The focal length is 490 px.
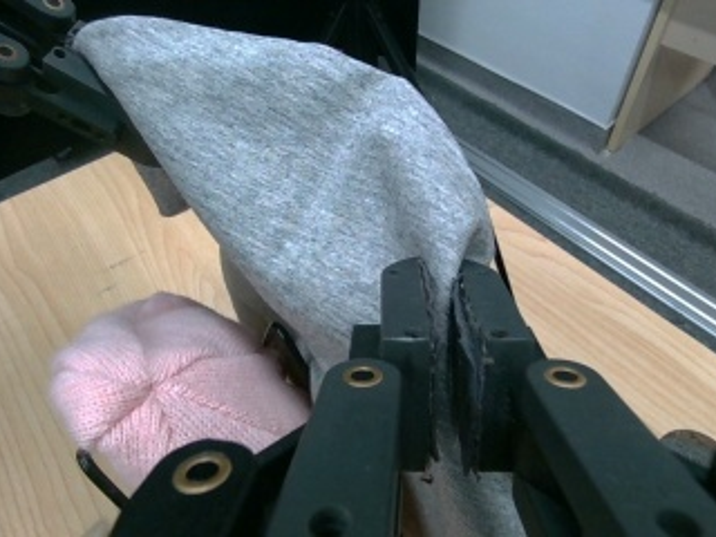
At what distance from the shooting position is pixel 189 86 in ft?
0.37

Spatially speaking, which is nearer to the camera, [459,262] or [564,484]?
[564,484]

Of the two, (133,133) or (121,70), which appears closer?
(121,70)

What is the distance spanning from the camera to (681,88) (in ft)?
4.59

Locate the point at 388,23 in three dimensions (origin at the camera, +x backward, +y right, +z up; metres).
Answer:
(-1.396, 0.089, 0.708)

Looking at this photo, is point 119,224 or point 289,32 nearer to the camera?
point 119,224

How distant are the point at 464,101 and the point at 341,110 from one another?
5.077ft

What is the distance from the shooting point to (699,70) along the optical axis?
1410 millimetres

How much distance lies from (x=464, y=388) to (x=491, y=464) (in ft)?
0.04

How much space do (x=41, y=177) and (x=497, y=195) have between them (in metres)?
1.30

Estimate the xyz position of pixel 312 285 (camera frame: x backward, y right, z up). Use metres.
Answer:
(-0.101, -0.009, -0.003)

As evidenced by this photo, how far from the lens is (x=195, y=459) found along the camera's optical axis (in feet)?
0.19

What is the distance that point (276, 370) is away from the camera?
0.539ft

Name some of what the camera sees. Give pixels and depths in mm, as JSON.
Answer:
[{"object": "pink hat", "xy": [168, 379], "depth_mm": 134}, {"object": "grey hat", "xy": [303, 157], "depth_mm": 114}]

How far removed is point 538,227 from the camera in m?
1.19

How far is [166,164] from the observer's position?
11.7 centimetres

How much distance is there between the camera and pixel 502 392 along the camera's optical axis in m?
0.07

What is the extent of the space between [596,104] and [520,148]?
0.23m
